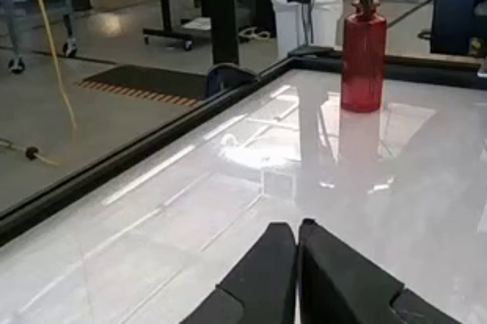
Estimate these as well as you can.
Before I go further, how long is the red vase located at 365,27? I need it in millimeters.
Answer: 128
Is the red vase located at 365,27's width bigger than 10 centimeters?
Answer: No.
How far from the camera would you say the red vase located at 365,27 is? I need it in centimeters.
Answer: 59.8
